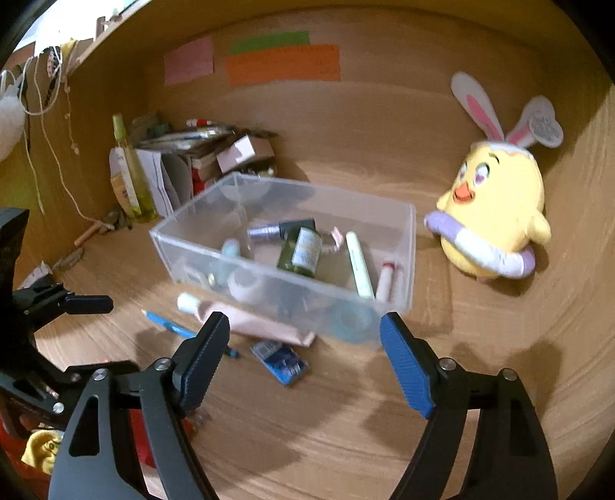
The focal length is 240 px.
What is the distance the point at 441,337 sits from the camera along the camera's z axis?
0.669ft

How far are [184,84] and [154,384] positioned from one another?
0.539 m

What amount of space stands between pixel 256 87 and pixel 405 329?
16.62 inches

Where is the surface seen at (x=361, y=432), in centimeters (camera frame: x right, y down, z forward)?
(4.5, 13.8, 14.3)

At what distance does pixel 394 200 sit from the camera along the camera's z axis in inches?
10.38

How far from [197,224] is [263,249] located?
9.4 centimetres

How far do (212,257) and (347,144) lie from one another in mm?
282

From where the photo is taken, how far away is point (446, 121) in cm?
26.3

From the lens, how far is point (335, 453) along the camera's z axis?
13.2 cm

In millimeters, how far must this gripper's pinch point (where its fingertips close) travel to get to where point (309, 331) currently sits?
94

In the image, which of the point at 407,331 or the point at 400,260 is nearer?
the point at 407,331

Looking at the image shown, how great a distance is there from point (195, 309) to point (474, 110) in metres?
0.425

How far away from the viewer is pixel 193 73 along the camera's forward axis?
0.336m

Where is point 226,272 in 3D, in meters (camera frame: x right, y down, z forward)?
(-0.069, 0.015, 0.205)

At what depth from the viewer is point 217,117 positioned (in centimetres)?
38.9

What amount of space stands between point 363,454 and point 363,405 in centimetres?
4.4

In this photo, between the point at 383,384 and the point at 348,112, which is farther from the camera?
the point at 348,112

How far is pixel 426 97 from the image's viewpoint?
0.254 m

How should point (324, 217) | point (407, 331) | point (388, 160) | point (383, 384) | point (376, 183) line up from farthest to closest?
point (376, 183) > point (388, 160) > point (324, 217) > point (383, 384) > point (407, 331)

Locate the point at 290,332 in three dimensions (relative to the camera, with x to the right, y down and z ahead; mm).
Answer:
(-12, 71, 213)

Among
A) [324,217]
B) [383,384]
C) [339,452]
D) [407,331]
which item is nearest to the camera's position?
[407,331]

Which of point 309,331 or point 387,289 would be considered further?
point 387,289

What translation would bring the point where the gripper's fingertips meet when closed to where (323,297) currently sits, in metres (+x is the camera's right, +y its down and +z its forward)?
(0.014, -0.007, 0.040)

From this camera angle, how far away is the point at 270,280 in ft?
0.604

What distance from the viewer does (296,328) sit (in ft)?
0.715

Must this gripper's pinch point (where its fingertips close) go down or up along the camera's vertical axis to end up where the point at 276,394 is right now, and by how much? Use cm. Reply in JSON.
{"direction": "down", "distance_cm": 7.8}

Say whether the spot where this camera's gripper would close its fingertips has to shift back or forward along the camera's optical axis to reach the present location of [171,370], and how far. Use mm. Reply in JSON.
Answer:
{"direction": "back", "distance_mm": 61}
